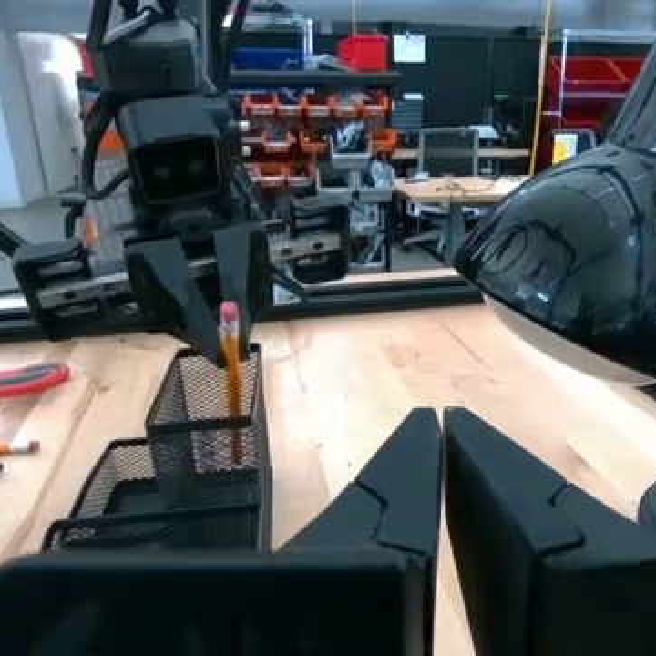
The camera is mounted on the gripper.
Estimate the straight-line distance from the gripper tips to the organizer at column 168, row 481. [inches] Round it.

10 inches

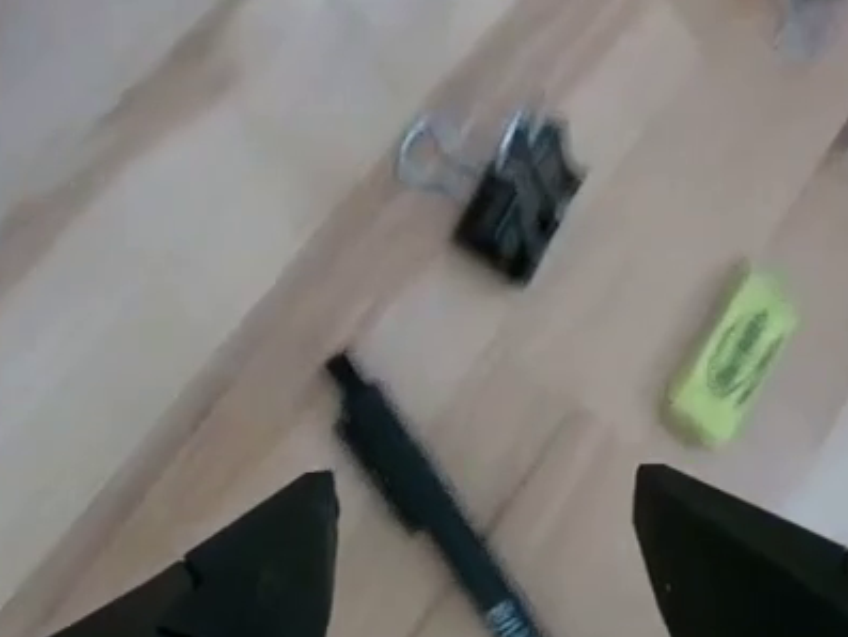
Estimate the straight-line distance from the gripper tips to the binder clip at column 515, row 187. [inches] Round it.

3 inches

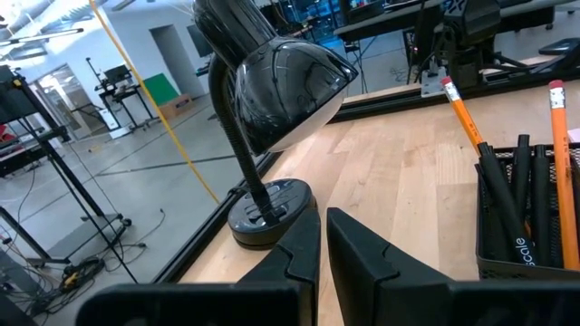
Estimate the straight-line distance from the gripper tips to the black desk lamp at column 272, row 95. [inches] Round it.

7 inches

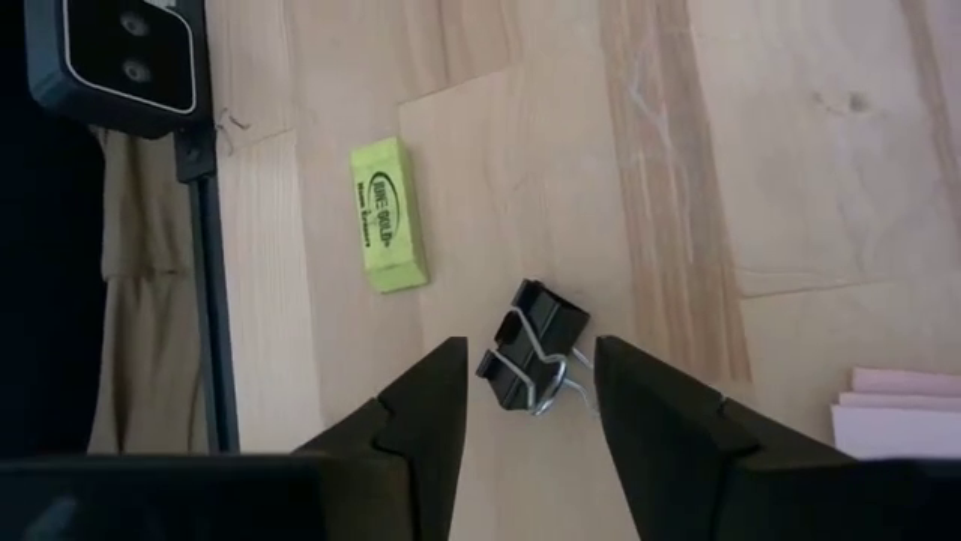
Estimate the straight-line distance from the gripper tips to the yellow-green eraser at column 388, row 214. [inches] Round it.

3 inches

